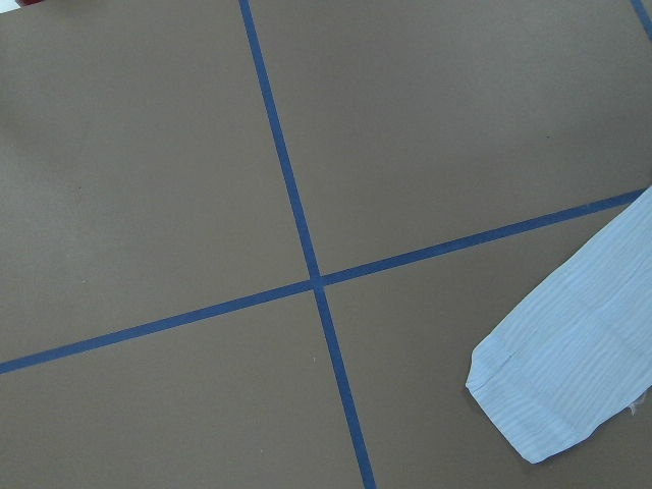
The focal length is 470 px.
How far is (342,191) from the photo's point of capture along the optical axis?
46.9 centimetres

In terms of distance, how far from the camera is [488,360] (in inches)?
16.61

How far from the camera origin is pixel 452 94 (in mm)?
485

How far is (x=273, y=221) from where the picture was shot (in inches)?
18.37

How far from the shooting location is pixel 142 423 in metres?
0.431

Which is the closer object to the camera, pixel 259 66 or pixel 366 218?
pixel 366 218

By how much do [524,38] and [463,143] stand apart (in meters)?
0.137

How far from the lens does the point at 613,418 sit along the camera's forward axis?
0.408 m

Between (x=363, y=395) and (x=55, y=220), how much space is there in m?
0.351

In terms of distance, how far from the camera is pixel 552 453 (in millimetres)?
399

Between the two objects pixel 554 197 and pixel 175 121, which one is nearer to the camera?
pixel 554 197

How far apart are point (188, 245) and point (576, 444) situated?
1.294 feet

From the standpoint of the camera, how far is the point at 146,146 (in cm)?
49.3

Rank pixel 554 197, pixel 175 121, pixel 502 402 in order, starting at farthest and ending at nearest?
pixel 175 121 > pixel 554 197 > pixel 502 402

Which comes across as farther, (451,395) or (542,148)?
(542,148)

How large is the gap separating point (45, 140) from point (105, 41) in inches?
5.06

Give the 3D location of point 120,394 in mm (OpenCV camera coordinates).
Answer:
(-190, 136, 438)

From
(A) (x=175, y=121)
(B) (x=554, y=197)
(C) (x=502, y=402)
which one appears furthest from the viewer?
(A) (x=175, y=121)

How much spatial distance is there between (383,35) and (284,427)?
40.8 centimetres

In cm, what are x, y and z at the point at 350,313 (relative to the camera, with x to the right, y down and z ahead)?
(2.3, 6.2, 44.2)

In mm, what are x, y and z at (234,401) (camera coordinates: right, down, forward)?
(-83, 140, 430)

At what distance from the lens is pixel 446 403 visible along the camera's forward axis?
0.419 metres

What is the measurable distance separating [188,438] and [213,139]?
29.1 centimetres
